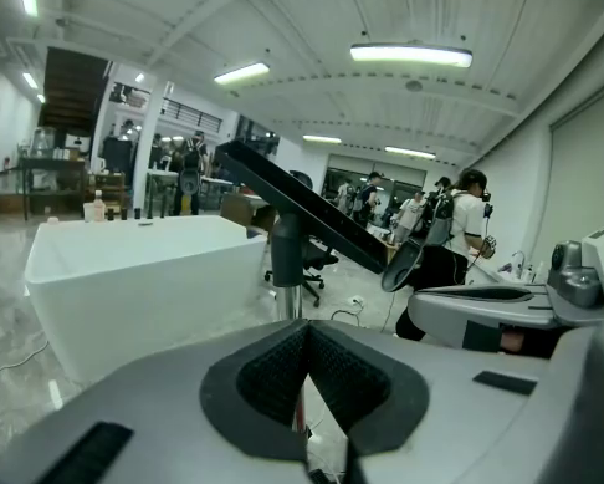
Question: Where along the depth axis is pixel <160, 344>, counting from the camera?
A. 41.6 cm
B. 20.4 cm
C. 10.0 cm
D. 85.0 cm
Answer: D

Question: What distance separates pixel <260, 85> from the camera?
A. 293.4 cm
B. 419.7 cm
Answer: A

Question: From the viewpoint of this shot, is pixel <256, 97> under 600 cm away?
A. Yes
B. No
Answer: A

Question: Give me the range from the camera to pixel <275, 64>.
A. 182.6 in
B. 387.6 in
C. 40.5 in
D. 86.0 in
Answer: D

